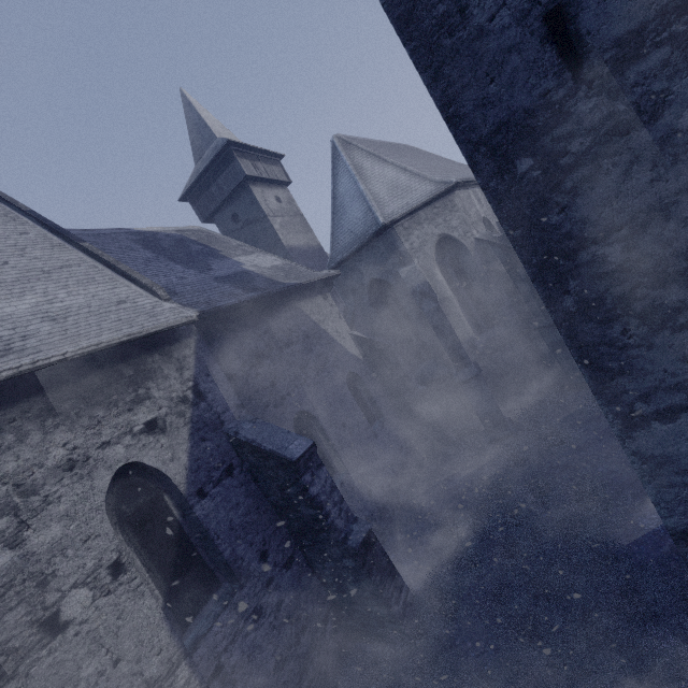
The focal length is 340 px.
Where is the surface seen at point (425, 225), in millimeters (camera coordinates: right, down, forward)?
(2636, -3858, 11172)

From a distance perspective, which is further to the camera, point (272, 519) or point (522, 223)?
point (272, 519)

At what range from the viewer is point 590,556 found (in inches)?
218

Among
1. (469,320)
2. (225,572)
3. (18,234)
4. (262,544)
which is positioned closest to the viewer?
(225,572)

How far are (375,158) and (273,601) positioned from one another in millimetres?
13477

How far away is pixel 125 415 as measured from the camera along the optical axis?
5.41 meters

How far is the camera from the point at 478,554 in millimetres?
6953

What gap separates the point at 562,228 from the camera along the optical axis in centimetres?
426

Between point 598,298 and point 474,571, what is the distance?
547 centimetres

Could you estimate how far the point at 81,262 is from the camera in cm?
723

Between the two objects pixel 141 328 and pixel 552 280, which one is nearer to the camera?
pixel 552 280

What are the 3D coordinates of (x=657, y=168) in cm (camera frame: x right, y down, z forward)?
(340, -191, 373)

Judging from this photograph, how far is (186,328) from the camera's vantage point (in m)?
6.88

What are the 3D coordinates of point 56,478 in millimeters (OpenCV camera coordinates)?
(-3755, 1762, 4492)

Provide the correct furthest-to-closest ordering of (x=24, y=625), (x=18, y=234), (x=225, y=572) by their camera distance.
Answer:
1. (x=18, y=234)
2. (x=225, y=572)
3. (x=24, y=625)

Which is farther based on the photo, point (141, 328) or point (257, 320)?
point (257, 320)

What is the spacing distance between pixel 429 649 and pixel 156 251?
451 inches

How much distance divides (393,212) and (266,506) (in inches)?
364

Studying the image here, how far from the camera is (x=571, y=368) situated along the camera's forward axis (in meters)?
10.8

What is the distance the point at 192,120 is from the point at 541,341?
19.3 meters

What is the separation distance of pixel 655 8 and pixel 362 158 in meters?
10.4

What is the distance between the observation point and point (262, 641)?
5.54 meters

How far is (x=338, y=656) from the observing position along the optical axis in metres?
6.40
